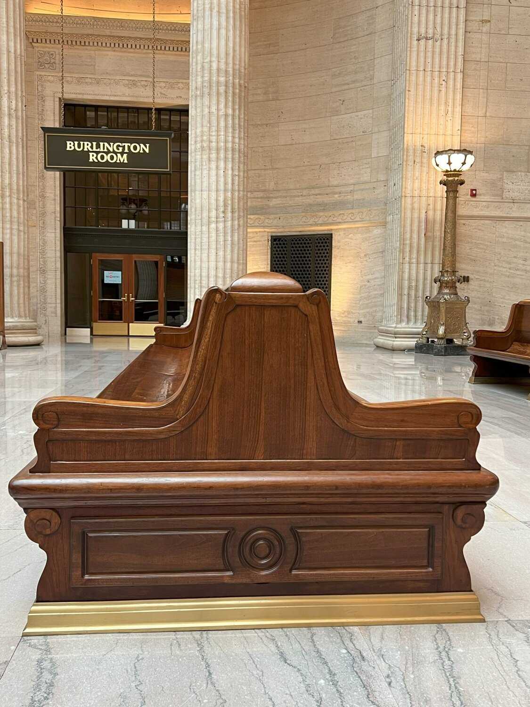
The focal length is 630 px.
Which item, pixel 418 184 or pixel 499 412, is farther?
pixel 418 184

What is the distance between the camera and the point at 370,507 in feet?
6.86

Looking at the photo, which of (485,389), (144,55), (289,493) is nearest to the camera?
(289,493)

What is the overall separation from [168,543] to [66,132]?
937cm

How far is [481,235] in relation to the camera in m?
13.5

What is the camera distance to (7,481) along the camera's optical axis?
364 centimetres

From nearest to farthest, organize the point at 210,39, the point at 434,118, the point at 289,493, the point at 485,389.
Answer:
the point at 289,493
the point at 485,389
the point at 210,39
the point at 434,118

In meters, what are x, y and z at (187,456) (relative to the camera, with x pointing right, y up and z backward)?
(-0.25, -0.34, -2.04)

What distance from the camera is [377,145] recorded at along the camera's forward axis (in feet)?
47.8

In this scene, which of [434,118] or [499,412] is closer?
[499,412]

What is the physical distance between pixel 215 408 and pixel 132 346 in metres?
12.5

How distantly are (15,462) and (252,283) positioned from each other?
2.65m

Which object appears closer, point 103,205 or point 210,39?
point 210,39

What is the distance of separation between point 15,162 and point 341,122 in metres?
7.60

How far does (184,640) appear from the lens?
6.40 ft

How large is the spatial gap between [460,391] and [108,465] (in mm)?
6047

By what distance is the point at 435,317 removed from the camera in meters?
12.4

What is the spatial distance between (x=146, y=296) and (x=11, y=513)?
15.8m

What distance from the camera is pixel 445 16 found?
12922mm

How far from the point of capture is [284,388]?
2.05m

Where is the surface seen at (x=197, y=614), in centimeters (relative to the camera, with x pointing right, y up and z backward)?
(-22, -84, -204)

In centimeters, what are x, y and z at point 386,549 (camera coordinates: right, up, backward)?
(41, -66, -212)

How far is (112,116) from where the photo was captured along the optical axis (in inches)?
684
